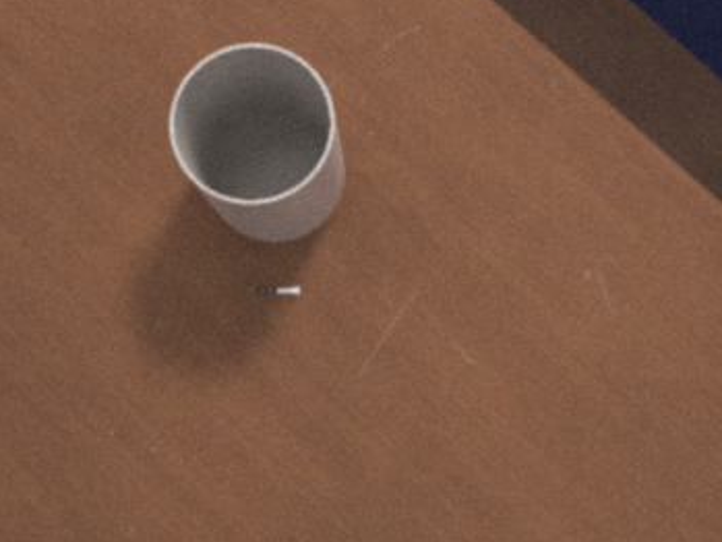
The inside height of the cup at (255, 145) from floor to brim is 9.8cm.
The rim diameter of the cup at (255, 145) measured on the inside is 6.9cm.
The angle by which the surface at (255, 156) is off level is 0 degrees.
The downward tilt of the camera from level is 82 degrees.
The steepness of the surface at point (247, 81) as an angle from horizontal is 90 degrees.
